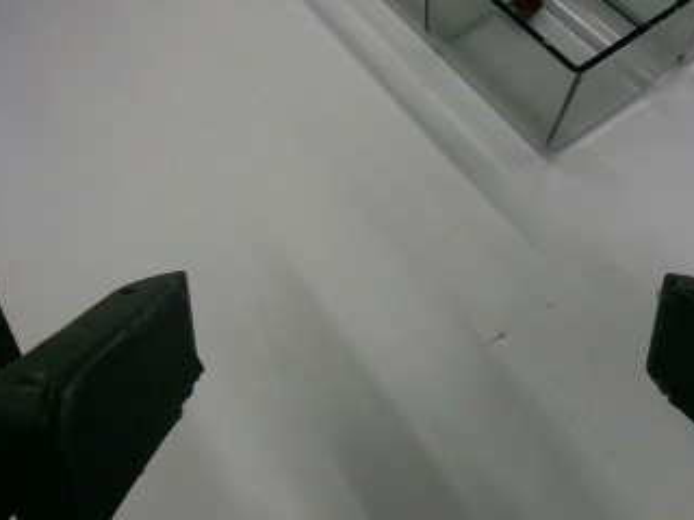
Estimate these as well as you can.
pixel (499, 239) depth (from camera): 0.148 m
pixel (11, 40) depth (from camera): 0.208 m
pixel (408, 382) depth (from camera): 0.137 m
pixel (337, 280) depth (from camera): 0.151 m
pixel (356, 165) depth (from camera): 0.165 m
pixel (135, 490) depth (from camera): 0.137 m
